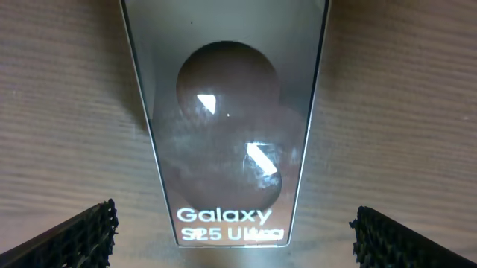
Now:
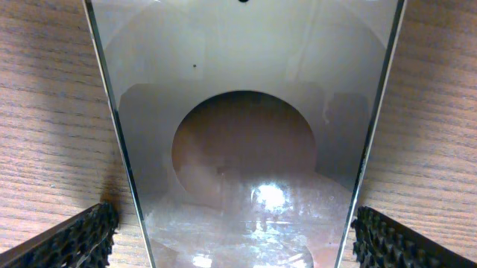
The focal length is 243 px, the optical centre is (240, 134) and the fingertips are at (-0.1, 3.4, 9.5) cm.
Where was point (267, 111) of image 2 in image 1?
[242, 56]
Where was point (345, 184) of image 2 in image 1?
[301, 113]
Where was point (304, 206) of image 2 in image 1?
[273, 133]
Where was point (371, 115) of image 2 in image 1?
[316, 55]
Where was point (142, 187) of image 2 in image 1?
[154, 115]
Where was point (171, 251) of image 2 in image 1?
[176, 169]
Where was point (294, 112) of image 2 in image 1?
[263, 59]
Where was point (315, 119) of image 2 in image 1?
[277, 61]
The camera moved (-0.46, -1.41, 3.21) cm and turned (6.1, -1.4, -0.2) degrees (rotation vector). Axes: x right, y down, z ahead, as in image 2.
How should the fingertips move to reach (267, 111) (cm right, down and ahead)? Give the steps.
Same point in image 1: (242, 56)
Lens distortion: small
Corrected for the turn = (242, 56) rotated by (-6.1, 1.4, 0.2) degrees = (248, 84)
Shift in y = 84 - 111 = -27 px
Pixels from centre = 84 - 134 = -50 px
Depth = (focal length * move down - pixels from centre * move ahead) / shift = (243 * (-1.41) - (-50) * 3.21) / (-27) = (-342.63 - (-160.5)) / (-27) = -182.13 / (-27) = 6.7 cm
Right of the camera = (x - centre x) * depth / focal length = (267 - 240) * 6.7 / 243 = 0.7 cm
Down from the camera = (y - centre y) * depth / focal length = (111 - 134) * 6.7 / 243 = -0.6 cm
From the fingertips = (right, down, depth) - fingertips = (0.7, -0.6, 6.7) - (-0.1, 3.4, 9.5) = (0.8, -4.0, -2.8) cm
If I closed now, would that point be between the fingertips? no
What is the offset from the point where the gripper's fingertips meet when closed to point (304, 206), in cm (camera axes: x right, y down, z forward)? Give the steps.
Same point in image 1: (273, 133)
Lens distortion: small
Corrected for the turn = (273, 133) rotated by (-6.1, 1.4, 0.2) degrees = (279, 159)
Shift in y = 159 - 206 = -47 px
Pixels from centre = 159 - 134 = 25 px
Depth = (focal length * move down - pixels from centre * move ahead) / shift = (243 * (-1.41) - 25 * 3.21) / (-47) = (-342.63 - 80.25) / (-47) = -422.88 / (-47) = 9.0 cm
Right of the camera = (x - centre x) * depth / focal length = (304 - 240) * 9.0 / 243 = 2.4 cm
Down from the camera = (y - centre y) * depth / focal length = (206 - 134) * 9.0 / 243 = 2.7 cm
From the fingertips = (right, down, depth) - fingertips = (2.4, 2.7, 9.0) - (-0.1, 3.4, 9.5) = (2.5, -0.7, -0.5) cm
If I closed now, would that point be between the fingertips? maybe
